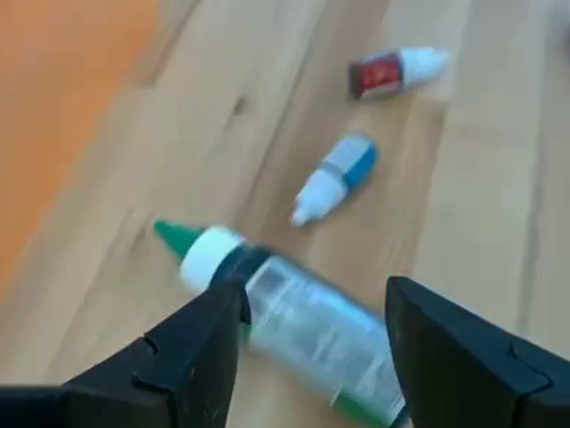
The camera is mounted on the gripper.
For the gripper to line itself up with the white cap at <219, 241>, does it need to move left or right?
=> Left
Does the green-tipped bottle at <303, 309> sit farther than 0.011 m from the gripper's aim axis?
=> Yes
Hey, in this wrist-cam shot, is the white cap at <219, 241> down or up from the green-tipped bottle?
=> Up
